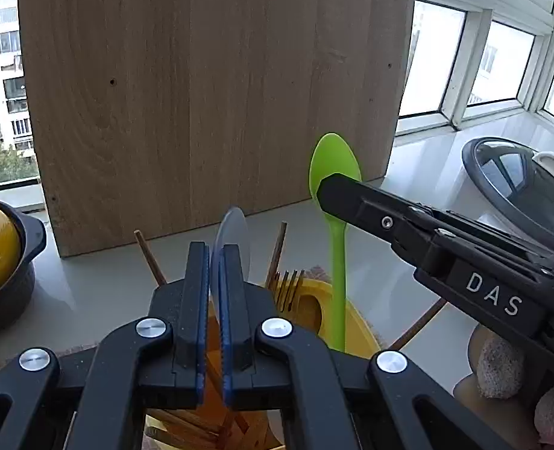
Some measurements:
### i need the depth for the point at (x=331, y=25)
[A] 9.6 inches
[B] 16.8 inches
[B] 16.8 inches

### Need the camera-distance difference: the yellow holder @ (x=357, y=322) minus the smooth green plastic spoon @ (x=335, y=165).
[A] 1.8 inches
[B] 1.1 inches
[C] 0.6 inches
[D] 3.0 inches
[D] 3.0 inches

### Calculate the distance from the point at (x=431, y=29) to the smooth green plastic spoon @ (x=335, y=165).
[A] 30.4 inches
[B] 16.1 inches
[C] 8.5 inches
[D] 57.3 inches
[A] 30.4 inches

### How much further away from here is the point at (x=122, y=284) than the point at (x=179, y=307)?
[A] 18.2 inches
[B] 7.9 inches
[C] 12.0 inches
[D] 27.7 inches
[C] 12.0 inches

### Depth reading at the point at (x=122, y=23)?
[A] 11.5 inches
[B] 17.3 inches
[A] 11.5 inches

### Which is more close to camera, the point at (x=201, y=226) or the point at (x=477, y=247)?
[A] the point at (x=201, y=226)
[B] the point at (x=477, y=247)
[B] the point at (x=477, y=247)

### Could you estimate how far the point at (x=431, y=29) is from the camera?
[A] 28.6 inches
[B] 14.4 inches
[A] 28.6 inches

